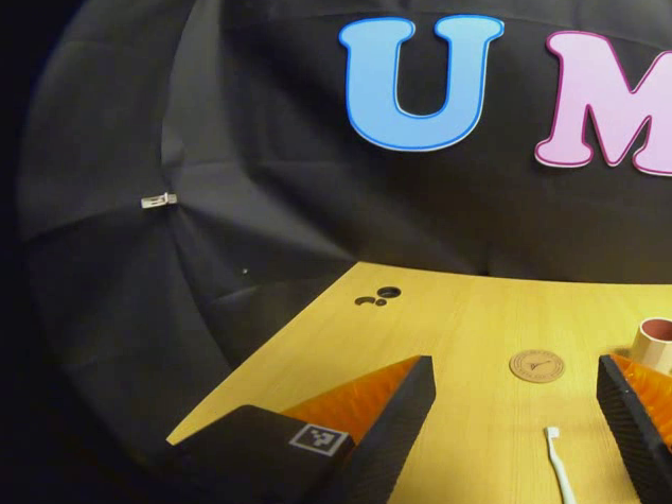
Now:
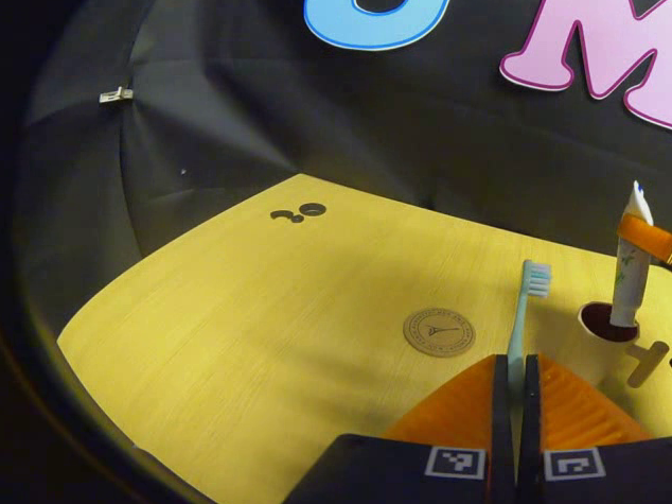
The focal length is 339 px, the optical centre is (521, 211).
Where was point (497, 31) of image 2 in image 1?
[524, 122]
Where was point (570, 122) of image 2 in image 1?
[595, 188]
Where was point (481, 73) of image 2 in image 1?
[519, 160]
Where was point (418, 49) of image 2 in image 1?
[462, 145]
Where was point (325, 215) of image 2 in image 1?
[403, 296]
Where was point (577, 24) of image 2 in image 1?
[588, 108]
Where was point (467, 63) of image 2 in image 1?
[505, 151]
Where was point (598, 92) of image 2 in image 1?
[612, 160]
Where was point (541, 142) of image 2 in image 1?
[573, 206]
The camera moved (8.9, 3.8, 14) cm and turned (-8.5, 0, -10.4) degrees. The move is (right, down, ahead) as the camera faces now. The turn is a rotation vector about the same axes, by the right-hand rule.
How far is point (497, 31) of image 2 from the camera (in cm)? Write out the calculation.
Same point in image 1: (524, 122)
Lens distortion: too large to triangulate
Depth ≈ 47.2 cm
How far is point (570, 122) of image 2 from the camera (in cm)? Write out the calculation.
Same point in image 1: (595, 188)
Lens distortion: too large to triangulate
Depth ≈ 55.3 cm
